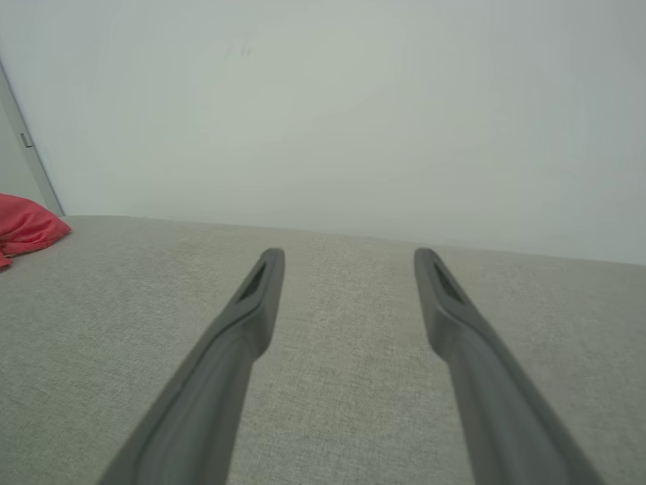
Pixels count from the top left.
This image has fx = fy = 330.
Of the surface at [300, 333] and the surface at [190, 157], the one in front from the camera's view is the surface at [300, 333].
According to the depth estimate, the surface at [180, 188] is 76 centimetres from the camera.
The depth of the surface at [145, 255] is 43 centimetres.
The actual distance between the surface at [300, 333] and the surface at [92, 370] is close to 17 centimetres.
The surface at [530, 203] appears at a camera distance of 54 centimetres.
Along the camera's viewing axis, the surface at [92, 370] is 26 centimetres out.
